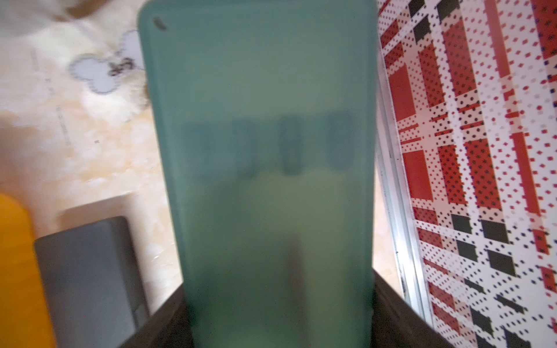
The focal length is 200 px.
If I'm looking through this camera, how far away is the surface at column 53, row 36?
4.9 inches
How far into the scene is the surface at column 423, row 184, counting from the camera?
11.1 inches
Checking: how far is the surface at column 467, row 326 from my camera right now?
10.0 inches
camera to the surface at column 61, row 84 distance pls
8.5 inches
What distance separates the surface at column 500, row 156 from the camera?
7.4 inches
Please give distance of the surface at column 467, row 326 from the surface at column 61, row 84.
22.1 inches
